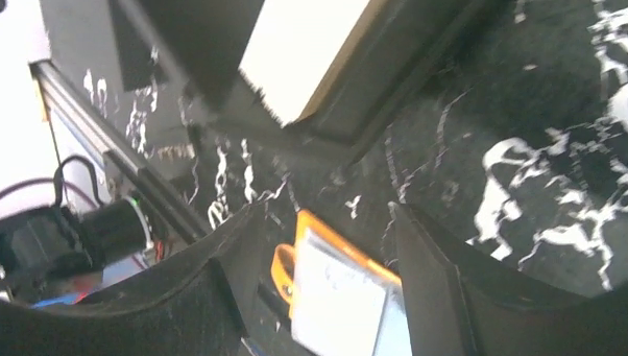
Prompt: Does the surface at [93, 118] lie farther from the camera than the surface at [394, 53]? Reply YES or NO.
Response: YES

Prompt: What's the camera's distance to the surface at [222, 352]?
Response: 9.4 centimetres

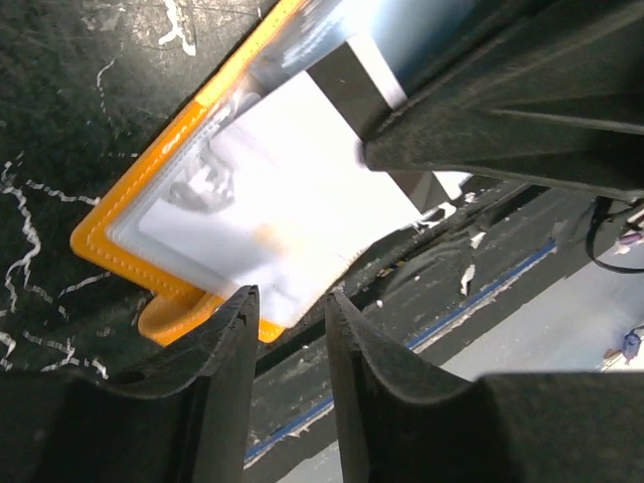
Prompt: Does the surface at [640, 174] lie farther from the camera than the surface at [368, 380]? Reply YES or NO.
Response: YES

Prompt: What's the camera's distance to the surface at [98, 244]?
Response: 12.7 centimetres

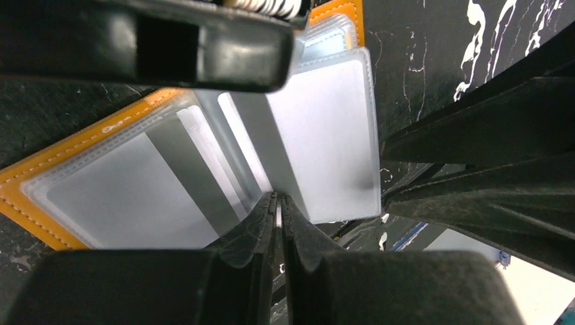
Prompt: Does the surface at [528, 49] lie farther from the camera than the surface at [561, 133]? Reply YES or NO.
Response: YES

Prompt: What's the camera's distance to the surface at [405, 137]?
Response: 13.3 centimetres

